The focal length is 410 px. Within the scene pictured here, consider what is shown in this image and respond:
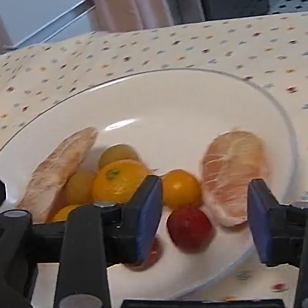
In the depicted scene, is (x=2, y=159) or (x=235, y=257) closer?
(x=235, y=257)

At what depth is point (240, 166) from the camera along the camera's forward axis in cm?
22.7

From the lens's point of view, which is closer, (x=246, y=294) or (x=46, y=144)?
(x=246, y=294)

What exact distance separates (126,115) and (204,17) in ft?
4.86

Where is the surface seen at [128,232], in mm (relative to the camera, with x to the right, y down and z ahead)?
(-7, 19, 101)

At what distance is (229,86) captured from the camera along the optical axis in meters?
0.28

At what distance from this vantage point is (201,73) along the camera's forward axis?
297mm

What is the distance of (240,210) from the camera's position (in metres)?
0.21

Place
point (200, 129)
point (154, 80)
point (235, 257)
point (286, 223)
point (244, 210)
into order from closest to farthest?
point (286, 223), point (235, 257), point (244, 210), point (200, 129), point (154, 80)

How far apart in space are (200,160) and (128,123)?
0.07 metres

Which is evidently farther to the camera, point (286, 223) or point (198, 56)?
point (198, 56)

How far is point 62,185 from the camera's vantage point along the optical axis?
0.853 feet

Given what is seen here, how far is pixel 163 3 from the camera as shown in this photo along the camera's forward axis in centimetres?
134.5

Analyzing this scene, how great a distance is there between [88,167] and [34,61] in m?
0.25

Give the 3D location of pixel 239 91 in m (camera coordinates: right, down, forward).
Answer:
(0.057, -0.042, 0.271)

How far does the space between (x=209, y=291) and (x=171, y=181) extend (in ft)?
0.22

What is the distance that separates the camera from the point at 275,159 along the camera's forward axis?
0.721 ft

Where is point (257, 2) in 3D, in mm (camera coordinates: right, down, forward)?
(518, -765, 1953)

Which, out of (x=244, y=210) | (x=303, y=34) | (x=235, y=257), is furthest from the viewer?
(x=303, y=34)

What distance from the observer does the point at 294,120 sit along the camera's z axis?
0.28 metres

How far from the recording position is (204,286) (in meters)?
0.17

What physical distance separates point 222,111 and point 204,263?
0.11 meters

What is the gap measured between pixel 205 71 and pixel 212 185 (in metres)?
0.11
